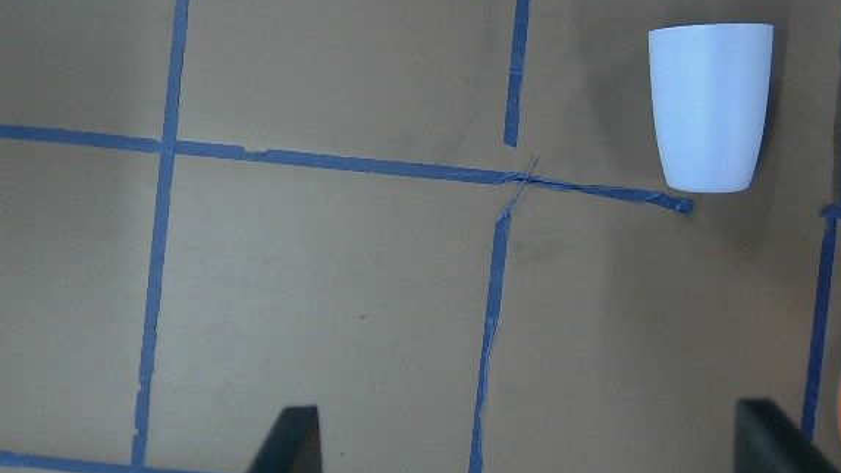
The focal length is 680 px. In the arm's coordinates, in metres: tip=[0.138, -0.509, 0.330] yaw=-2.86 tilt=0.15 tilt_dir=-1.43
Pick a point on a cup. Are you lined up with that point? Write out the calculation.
Cup: at (709, 68)
Spot straight below the gripper: (485, 274)
Offset right in the picture ≈ 0.142 m
Offset up in the picture ≈ 0.133 m
Picture right, in the arm's axes = (cos(yaw), sin(yaw)) = (cos(-2.86), sin(-2.86)) = (-0.961, -0.278)
Picture up, in the arm's axes = (-sin(yaw), cos(yaw)) = (0.278, -0.961)
Move = offset right × picture right + offset up × picture up = 0.142 × (-0.961, -0.278) + 0.133 × (0.278, -0.961) = (-0.099, -0.167) m
Target = tip + move = (0.138, -0.509) + (-0.099, -0.167) = (0.039, -0.676) m
Distance to move = √((-0.099)² + (-0.167)²) = 0.194 m
Lined up (within 0.02 m)? 0.194 ≥ 0.02, so no
